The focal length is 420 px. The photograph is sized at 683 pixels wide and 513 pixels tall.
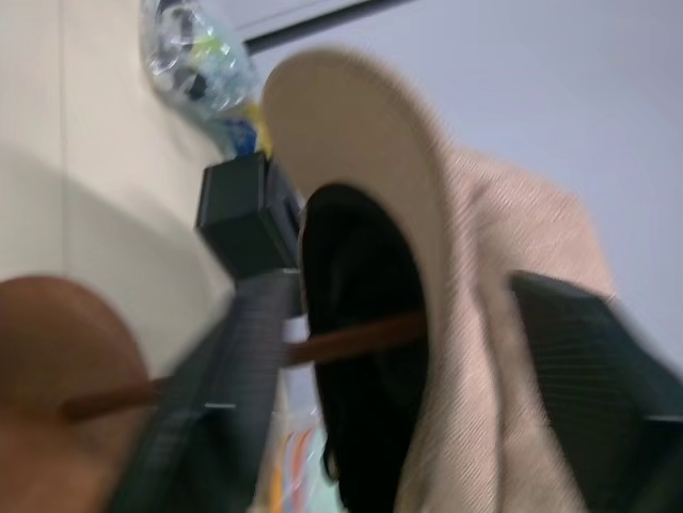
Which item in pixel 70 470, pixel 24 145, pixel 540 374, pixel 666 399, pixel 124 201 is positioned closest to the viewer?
pixel 666 399

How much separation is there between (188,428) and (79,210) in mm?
321

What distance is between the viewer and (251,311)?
0.08 m

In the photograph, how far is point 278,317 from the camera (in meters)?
0.08

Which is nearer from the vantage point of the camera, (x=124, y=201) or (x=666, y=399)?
(x=666, y=399)

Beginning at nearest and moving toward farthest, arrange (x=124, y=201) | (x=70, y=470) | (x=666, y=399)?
(x=666, y=399) → (x=70, y=470) → (x=124, y=201)

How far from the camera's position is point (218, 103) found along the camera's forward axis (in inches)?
22.23

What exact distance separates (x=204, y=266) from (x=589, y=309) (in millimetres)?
482

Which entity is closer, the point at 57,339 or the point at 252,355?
the point at 252,355

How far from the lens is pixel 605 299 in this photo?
3.11 inches

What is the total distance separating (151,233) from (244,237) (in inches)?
4.29

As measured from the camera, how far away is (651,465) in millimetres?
62

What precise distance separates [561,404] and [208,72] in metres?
0.57

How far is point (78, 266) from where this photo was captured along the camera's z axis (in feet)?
0.97

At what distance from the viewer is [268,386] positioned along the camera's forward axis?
0.242 ft

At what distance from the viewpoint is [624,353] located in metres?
0.07

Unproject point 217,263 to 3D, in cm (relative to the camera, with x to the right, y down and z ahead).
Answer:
(-15.0, 0.9, 53.3)

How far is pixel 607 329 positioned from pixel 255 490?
2.69 inches

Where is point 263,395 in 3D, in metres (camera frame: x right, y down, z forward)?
(-0.012, 0.024, 0.072)

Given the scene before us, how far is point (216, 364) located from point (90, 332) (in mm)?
233

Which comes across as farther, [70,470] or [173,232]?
[173,232]

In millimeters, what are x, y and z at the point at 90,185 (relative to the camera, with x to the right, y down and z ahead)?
(-202, -58, 343)

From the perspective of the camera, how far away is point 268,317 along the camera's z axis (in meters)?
0.08
